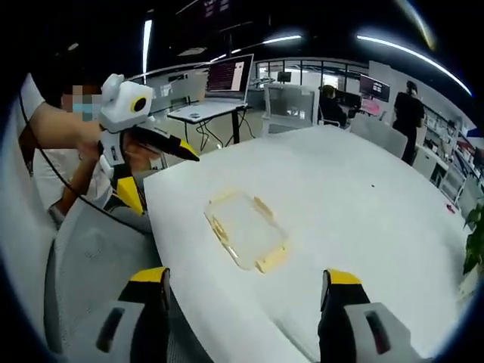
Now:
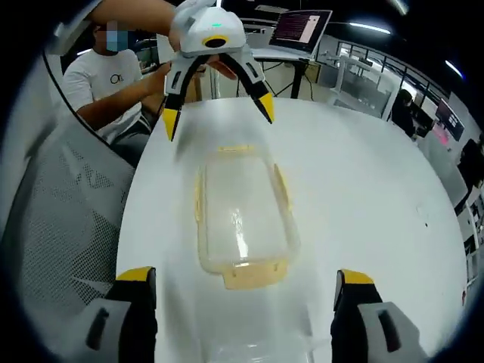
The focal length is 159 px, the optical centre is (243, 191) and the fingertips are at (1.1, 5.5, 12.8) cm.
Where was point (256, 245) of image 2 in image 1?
[265, 243]
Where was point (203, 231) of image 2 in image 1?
[231, 249]
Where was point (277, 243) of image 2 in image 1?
[275, 238]
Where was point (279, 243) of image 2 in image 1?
[277, 238]
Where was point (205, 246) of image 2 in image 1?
[237, 256]
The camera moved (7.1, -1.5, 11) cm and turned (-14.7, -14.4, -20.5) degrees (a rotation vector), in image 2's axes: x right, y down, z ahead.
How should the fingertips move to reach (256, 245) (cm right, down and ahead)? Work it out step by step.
Match in image 1: (265, 243)
Lens distortion: small
With the camera's turn undone = (265, 243) rotated by (14.7, 14.4, 20.5) degrees = (292, 214)
Parallax in x = 292 − 256 = 36 px
Pixels from centre = 292 − 243 = 49 px
Depth = (focal length × move right − pixels from centre × move ahead) ÷ parallax = (159 × 7.1 − 49 × 11) ÷ 36 = (1128.9 − 539) ÷ 36 = 589.9 ÷ 36 = 16.4 cm
Right of the camera ≈ 1.5 cm
Down from the camera ≈ 5.8 cm
From the fingertips = (right, down, depth) − fingertips = (1.5, 5.8, 16.4) − (1.1, 5.5, 12.8) = (0.4, 0.3, 3.6) cm
Between the fingers? no
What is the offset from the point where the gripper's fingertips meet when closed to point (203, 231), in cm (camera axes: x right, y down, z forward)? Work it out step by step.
Match in image 1: (231, 249)
Lens distortion: small
With the camera's turn undone = (231, 249) rotated by (14.7, 14.4, 20.5) degrees = (259, 206)
Parallax in x = 259 − 203 = 56 px
Pixels from centre = 259 − 243 = 16 px
Depth = (focal length × move right − pixels from centre × move ahead) ÷ parallax = (159 × 7.1 − 16 × 11) ÷ 56 = (1128.9 − 176) ÷ 56 = 952.9 ÷ 56 = 17.0 cm
Right of the camera ≈ -4.5 cm
Down from the camera ≈ 4.5 cm
From the fingertips = (right, down, depth) − fingertips = (-4.5, 4.5, 17.0) − (1.1, 5.5, 12.8) = (-5.6, -1.0, 4.2) cm
Between the fingers? no
